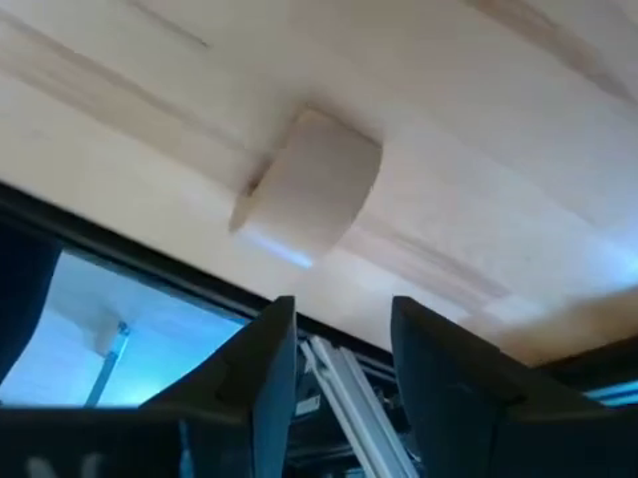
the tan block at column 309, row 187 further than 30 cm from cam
nope
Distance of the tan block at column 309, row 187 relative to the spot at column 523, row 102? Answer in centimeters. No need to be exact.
7 cm
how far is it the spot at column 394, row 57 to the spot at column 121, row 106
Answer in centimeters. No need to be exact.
10 cm
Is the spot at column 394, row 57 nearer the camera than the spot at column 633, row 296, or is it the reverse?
the spot at column 394, row 57
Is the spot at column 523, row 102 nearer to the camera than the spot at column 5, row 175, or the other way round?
the spot at column 523, row 102
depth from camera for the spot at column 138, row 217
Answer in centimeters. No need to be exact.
20 cm
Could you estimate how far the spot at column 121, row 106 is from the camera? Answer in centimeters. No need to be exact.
16 cm
